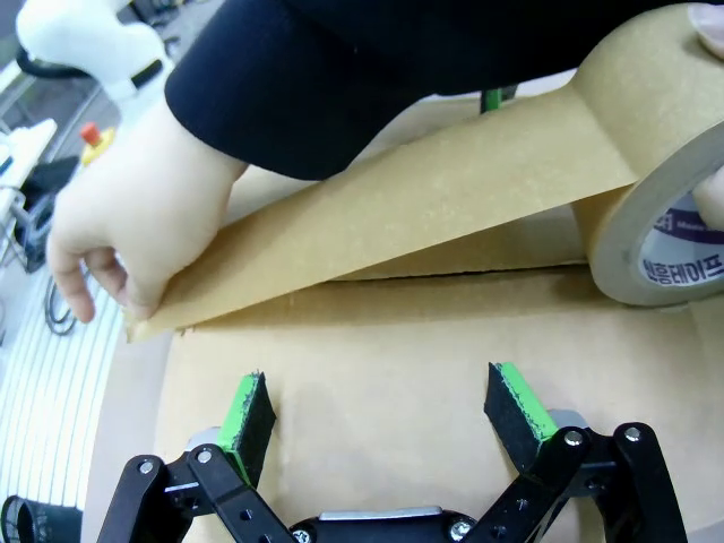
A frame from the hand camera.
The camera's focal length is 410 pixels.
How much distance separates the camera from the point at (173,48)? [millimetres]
Around 2384 mm.

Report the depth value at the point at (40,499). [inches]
Around 15.2 in.

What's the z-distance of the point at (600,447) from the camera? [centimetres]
Around 8.3 cm.

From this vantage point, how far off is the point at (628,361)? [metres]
Around 0.129 m.

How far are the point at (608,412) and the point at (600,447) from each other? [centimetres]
Around 4.9 cm.

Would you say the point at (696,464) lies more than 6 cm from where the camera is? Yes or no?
Yes.

